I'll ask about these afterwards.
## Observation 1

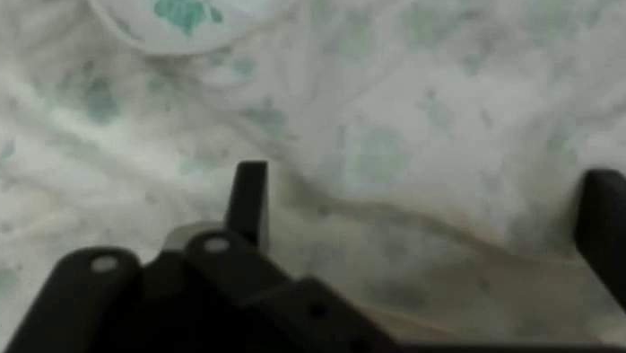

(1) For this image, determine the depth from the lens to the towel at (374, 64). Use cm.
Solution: The camera is 15.3 centimeters from the towel at (374, 64).
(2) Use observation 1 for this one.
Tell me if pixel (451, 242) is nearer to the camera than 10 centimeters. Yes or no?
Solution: No
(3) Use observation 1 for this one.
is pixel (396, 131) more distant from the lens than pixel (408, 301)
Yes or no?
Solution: No
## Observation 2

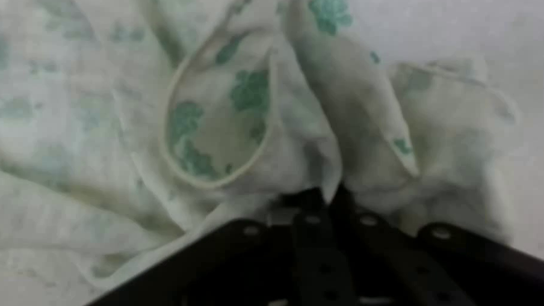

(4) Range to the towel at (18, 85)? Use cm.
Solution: Its depth is about 14.5 centimeters.
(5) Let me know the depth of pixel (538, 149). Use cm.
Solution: The depth is 17.5 centimeters.
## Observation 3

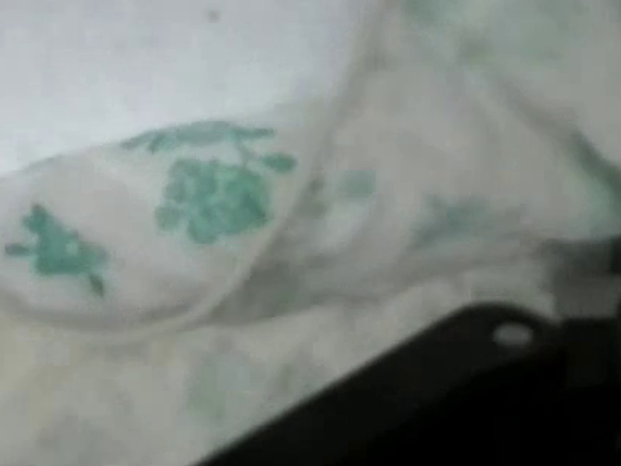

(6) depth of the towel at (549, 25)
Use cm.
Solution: The towel at (549, 25) sits about 14.3 centimeters away.
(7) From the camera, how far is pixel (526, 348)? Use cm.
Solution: Roughly 11.7 centimeters from the viewpoint.
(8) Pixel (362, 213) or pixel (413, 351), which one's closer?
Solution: Pixel (413, 351) is the nearer one.
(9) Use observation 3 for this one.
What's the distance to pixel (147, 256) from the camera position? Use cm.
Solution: I'd say 17.6 centimeters.
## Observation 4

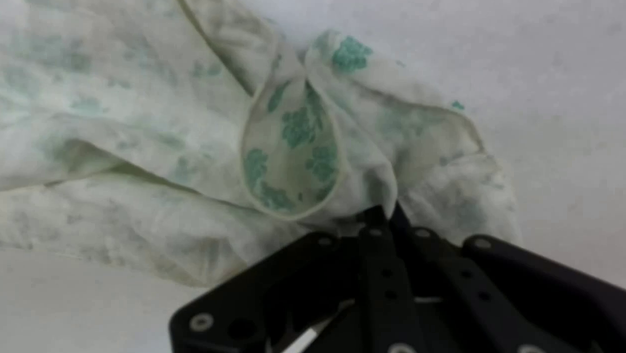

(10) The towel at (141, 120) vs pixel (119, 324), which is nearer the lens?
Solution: The nearer one is the towel at (141, 120).
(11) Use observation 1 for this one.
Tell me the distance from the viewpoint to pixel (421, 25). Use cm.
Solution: Maybe 15.6 centimeters.
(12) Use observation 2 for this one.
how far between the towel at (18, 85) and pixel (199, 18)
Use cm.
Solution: Around 6.8 centimeters, point to point.
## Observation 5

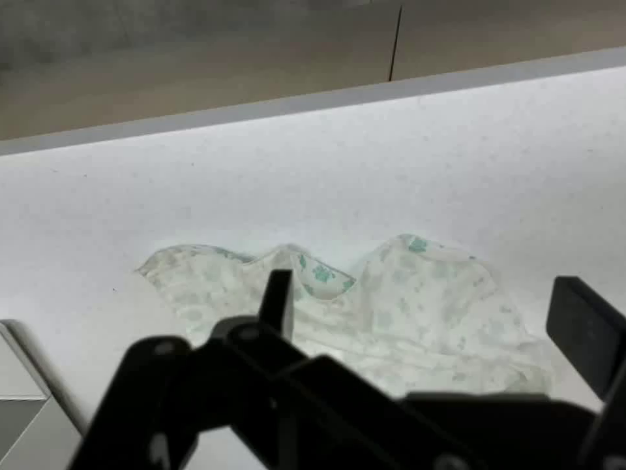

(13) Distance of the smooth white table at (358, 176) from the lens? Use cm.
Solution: I'd say 33.0 centimeters.
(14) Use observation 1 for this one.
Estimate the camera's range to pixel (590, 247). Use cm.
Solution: Its depth is about 16.0 centimeters.
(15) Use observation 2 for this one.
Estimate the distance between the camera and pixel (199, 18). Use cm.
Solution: Estimated at 13.3 centimeters.
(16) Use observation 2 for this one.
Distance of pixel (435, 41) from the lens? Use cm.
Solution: It's about 14.7 centimeters away.
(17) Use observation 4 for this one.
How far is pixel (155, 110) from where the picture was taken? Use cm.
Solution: Roughly 15.6 centimeters from the viewpoint.
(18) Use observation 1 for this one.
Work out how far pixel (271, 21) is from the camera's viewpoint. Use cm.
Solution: That's 14.7 centimeters.
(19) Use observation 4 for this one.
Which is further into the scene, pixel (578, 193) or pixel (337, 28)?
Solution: Pixel (578, 193), I'd say.
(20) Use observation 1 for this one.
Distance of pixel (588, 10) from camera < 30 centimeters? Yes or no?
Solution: Yes
